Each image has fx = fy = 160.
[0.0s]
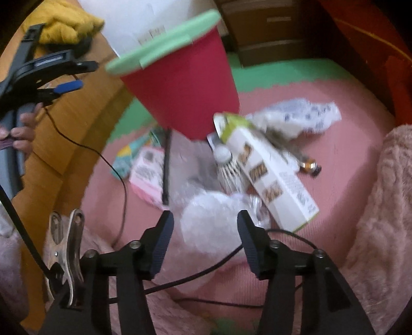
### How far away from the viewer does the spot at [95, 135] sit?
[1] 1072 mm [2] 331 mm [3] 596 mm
3

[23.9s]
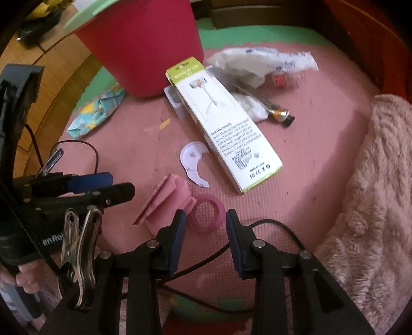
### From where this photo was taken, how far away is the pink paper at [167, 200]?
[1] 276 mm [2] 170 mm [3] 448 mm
2

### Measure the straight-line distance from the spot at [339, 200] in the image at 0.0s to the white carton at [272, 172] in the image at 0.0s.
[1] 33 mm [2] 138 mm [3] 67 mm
2

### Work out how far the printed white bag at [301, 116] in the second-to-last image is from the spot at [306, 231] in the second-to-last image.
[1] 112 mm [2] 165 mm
2

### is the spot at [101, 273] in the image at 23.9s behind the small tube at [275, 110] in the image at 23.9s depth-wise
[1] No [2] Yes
1

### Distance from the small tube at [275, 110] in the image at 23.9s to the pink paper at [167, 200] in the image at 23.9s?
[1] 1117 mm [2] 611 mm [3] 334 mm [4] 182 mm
4

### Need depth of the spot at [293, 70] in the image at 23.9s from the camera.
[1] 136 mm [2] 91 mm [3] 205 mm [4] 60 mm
1

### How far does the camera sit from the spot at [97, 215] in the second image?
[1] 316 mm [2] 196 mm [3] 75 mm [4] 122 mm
3

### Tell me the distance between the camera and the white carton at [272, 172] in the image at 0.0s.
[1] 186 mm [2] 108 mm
1

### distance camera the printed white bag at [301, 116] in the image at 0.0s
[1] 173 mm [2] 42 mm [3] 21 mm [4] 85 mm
1

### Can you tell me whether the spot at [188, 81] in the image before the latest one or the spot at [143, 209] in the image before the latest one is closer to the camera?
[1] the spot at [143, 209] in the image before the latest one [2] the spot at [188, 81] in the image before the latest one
2

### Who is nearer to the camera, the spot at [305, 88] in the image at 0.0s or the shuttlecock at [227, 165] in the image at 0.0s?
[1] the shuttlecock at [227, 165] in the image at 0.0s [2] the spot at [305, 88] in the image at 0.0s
1

